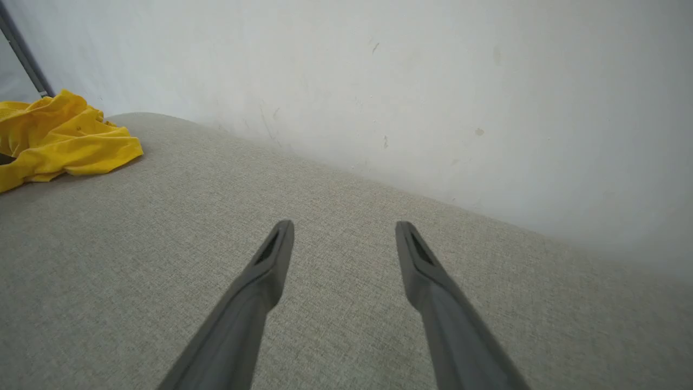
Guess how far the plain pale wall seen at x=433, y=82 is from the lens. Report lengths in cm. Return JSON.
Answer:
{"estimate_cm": 32.6}
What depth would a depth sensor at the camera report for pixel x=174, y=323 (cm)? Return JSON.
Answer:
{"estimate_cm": 16.0}
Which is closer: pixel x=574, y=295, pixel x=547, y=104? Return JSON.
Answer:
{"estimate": "pixel x=574, y=295"}
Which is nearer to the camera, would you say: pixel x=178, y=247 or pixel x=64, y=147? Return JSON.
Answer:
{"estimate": "pixel x=178, y=247"}
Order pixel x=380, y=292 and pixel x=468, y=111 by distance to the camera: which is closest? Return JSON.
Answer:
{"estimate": "pixel x=380, y=292"}
